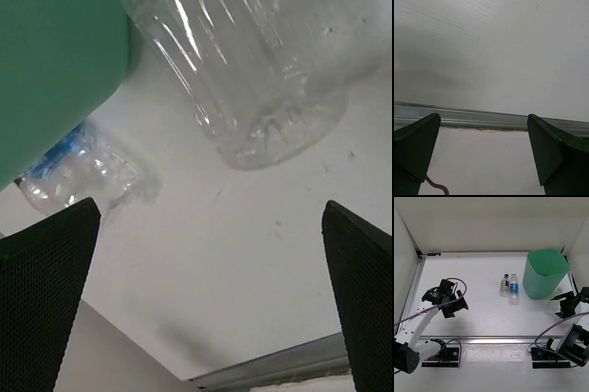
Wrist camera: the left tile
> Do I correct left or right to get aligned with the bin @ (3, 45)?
left
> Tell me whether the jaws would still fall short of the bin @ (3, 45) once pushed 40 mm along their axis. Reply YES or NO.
YES
